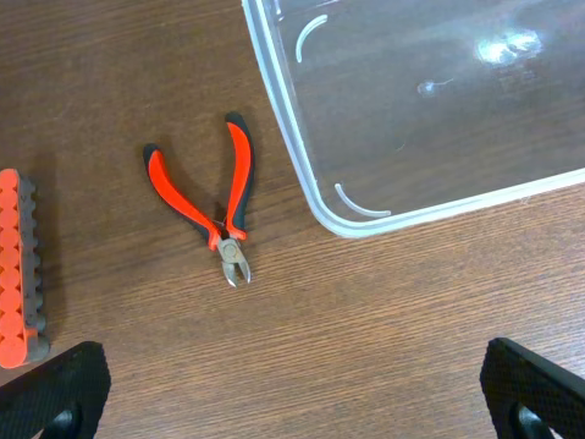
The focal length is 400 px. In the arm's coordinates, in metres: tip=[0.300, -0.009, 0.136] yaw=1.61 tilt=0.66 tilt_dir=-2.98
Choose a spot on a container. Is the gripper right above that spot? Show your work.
Container: at (458, 105)
Where the gripper would land: (319, 326)
Error right in the picture ≈ 0.092 m
Error up in the picture ≈ 0.140 m
Picture right, in the arm's axes = (cos(yaw), sin(yaw)) = (cos(1.61), sin(1.61)) = (-0.039, 0.999)
Picture up, in the arm's axes = (-sin(yaw), cos(yaw)) = (-0.999, -0.039)
Move = error right × picture right + error up × picture up = 0.092 × (-0.039, 0.999) + 0.140 × (-0.999, -0.039) = (-0.143, 0.086) m
Target = tip + move = (0.300, -0.009) + (-0.143, 0.086) = (0.157, 0.077) m
Distance to move = √((-0.143)² + 0.086²) = 0.167 m
Lined up (within 0.02 m)? 0.167 ≥ 0.02, so no
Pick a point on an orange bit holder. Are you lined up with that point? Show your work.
Orange bit holder: at (21, 344)
Where the gripper would land: (319, 326)
Error right in the picture ≈ -0.172 m
Error up in the picture ≈ -0.011 m
Picture right, in the arm's axes = (cos(yaw), sin(yaw)) = (cos(1.61), sin(1.61)) = (-0.039, 0.999)
Picture up, in the arm's axes = (-sin(yaw), cos(yaw)) = (-0.999, -0.039)
Move = error right × picture right + error up × picture up = -0.172 × (-0.039, 0.999) + (-0.011) × (-0.999, -0.039) = (0.018, -0.171) m
Target = tip + move = (0.300, -0.009) + (0.018, -0.171) = (0.318, -0.180) m
Distance to move = √(0.018² + (-0.171)²) = 0.172 m
Lined up (within 0.02 m)? 0.172 ≥ 0.02, so no
